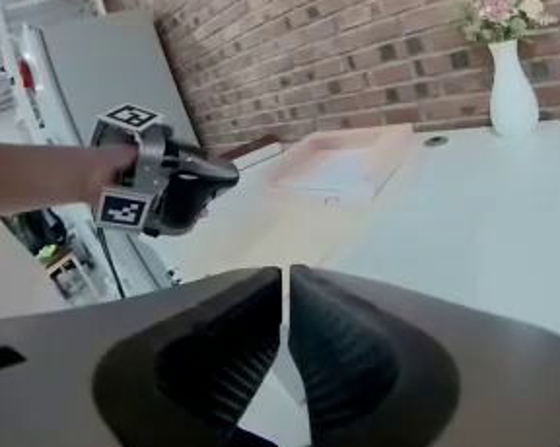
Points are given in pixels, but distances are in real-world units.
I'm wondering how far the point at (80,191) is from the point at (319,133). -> 76.7 cm.
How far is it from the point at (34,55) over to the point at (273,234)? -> 126.3 cm.
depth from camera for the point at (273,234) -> 65.6 cm.
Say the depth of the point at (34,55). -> 89.4 cm.
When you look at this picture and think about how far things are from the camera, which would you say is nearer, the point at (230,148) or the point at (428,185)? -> The point at (428,185).
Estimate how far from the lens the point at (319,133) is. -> 93.7 cm.
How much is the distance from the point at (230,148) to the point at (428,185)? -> 112.7 cm.
